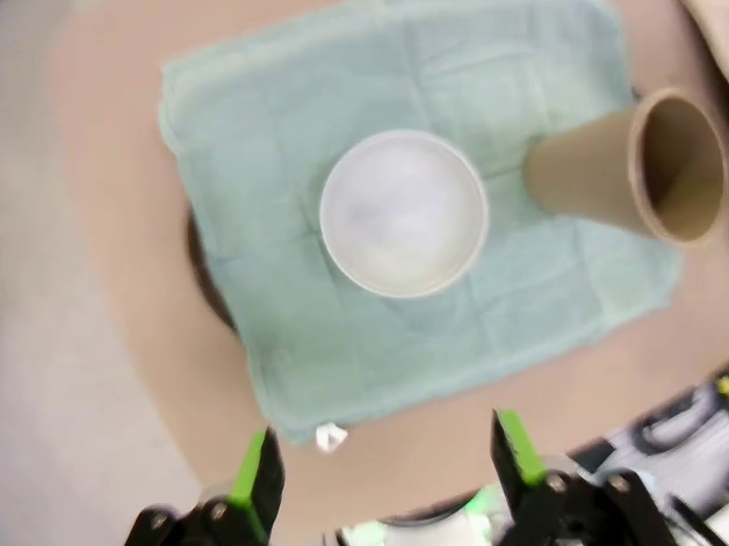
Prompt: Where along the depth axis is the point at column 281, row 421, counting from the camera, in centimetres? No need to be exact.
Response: About 36cm from the camera.

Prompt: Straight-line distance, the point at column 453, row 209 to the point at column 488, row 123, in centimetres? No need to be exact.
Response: Estimated: 8cm.

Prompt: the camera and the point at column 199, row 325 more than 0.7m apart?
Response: no

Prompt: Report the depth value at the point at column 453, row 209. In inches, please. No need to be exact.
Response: Approximately 12in.

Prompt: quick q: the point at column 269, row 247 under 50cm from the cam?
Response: yes

